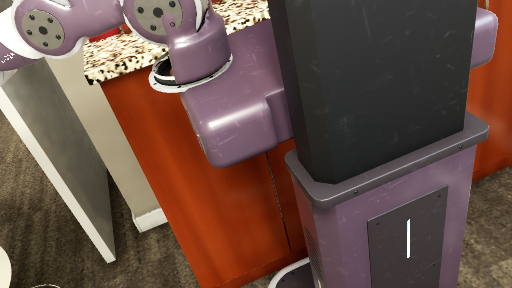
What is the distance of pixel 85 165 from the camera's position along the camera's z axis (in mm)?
1788

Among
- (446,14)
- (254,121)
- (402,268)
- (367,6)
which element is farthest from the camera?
(402,268)

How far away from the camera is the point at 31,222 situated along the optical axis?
1996 millimetres

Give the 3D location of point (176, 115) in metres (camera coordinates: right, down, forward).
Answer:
(-0.197, -0.071, 1.023)

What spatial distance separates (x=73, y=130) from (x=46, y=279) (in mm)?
631

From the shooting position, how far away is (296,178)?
20.55 inches

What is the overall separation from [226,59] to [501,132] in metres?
1.320

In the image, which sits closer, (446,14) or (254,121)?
(446,14)

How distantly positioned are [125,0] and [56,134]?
1197 mm

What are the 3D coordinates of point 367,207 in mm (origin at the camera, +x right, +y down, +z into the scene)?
(138, 79, 512)

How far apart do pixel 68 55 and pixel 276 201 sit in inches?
33.52

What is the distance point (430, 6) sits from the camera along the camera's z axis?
0.406 meters

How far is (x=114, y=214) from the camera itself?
1.915 m

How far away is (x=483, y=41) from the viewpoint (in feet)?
1.847

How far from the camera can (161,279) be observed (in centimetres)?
156.6

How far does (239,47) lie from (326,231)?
30.6 centimetres

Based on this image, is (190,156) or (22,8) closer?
(22,8)

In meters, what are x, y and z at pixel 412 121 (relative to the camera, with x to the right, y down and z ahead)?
(0.183, -0.026, 0.481)

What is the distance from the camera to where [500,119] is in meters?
1.466

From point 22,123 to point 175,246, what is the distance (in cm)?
74.5

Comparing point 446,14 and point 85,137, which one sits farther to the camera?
point 85,137

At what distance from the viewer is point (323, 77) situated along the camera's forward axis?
16.00 inches

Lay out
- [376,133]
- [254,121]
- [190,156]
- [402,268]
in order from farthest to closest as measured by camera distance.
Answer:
[190,156], [402,268], [254,121], [376,133]
